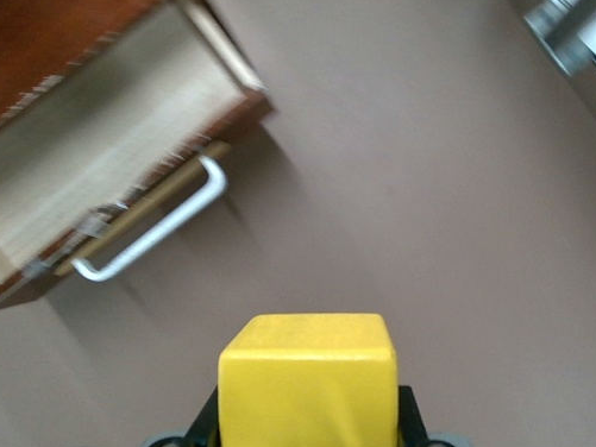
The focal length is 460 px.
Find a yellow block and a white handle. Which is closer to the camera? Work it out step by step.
Yellow block: pixel (306, 381), depth ~ 12.6 cm
White handle: pixel (214, 187), depth ~ 43.2 cm
Compare the depths: 12.6 < 43.2
Closer: yellow block
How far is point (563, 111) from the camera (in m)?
0.58
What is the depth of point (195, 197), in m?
0.43
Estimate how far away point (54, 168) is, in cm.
46.2
